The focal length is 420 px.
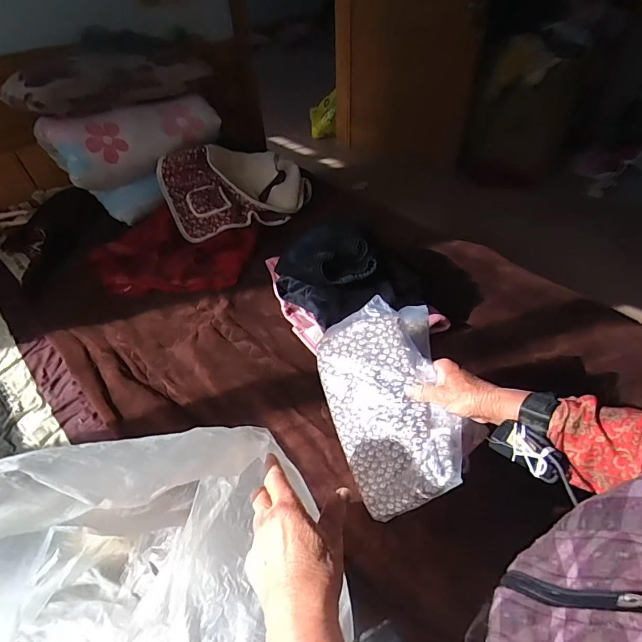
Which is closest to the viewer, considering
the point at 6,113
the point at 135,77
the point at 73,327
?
the point at 73,327

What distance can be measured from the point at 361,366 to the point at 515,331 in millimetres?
653

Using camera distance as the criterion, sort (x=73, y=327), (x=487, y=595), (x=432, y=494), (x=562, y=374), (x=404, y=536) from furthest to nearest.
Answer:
1. (x=73, y=327)
2. (x=562, y=374)
3. (x=404, y=536)
4. (x=487, y=595)
5. (x=432, y=494)

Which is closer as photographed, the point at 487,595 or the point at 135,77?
the point at 487,595

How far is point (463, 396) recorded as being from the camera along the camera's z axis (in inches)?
21.75

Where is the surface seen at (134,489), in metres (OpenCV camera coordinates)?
(-0.164, 0.148, 0.369)

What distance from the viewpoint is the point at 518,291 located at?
46.74 inches

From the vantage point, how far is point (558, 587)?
28.6cm

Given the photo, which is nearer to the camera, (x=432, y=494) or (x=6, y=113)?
(x=432, y=494)

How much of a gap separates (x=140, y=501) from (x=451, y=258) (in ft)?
3.788

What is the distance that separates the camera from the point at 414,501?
557mm

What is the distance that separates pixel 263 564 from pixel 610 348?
40.15 inches

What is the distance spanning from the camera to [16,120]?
1628 mm

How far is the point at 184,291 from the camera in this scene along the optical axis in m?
1.317

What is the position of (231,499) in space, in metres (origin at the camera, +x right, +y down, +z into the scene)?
(-0.108, 0.215, 0.507)

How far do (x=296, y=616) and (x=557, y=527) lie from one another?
0.211 m

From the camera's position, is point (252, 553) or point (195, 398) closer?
point (252, 553)

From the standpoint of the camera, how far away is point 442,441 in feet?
1.821

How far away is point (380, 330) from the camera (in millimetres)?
623

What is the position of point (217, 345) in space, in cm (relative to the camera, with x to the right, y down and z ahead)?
(-28.5, 6.7, 115.5)

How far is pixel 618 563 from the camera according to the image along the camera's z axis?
24.2 centimetres

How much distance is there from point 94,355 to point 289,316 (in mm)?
543

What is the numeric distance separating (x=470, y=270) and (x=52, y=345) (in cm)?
124.8
